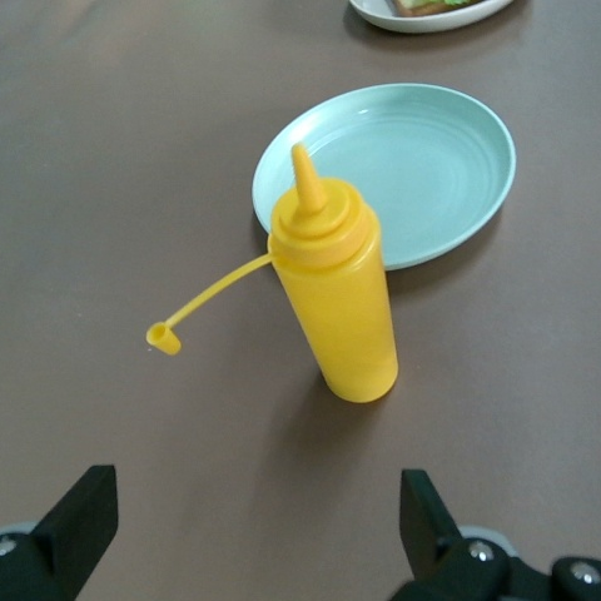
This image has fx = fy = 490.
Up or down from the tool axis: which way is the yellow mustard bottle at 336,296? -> up
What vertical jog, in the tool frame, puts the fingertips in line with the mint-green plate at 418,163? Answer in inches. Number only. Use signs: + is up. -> 5.7
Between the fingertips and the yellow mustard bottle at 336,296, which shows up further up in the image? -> the yellow mustard bottle at 336,296
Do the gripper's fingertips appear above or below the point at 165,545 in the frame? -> above
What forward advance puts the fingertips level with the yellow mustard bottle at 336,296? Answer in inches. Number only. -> 1.7
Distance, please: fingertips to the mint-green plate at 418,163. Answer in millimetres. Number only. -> 305
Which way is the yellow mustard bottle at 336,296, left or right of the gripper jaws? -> right
